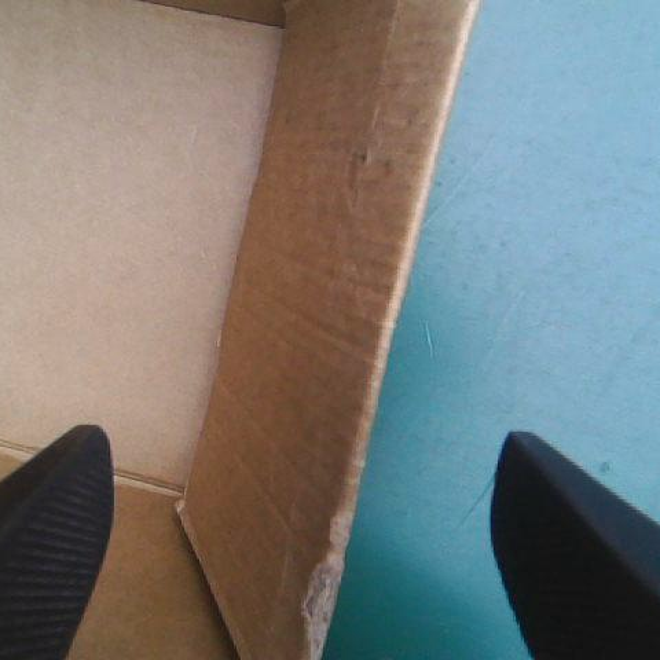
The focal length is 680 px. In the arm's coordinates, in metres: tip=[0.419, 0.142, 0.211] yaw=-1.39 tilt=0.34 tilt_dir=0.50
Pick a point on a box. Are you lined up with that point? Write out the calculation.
Box: at (139, 213)
Spot straight below the gripper: (336, 372)
Error right in the image: about -0.072 m
Error up in the image: about 0.057 m
Image right, in the arm's axes = (cos(yaw), sin(yaw)) = (cos(-1.39), sin(-1.39)) = (0.180, -0.984)
Image up, in the arm's axes = (-sin(yaw), cos(yaw)) = (0.984, 0.180)
Move = error right * image right + error up * image up = -0.072 * (0.180, -0.984) + 0.057 * (0.984, 0.180) = (0.043, 0.081) m
Goal = tip + move = (0.419, 0.142) + (0.043, 0.081) = (0.462, 0.223) m
Distance to move = sqrt(0.043^2 + 0.081^2) = 0.092 m
Lined up (within 0.02 m)? 0.092 >= 0.02, so no
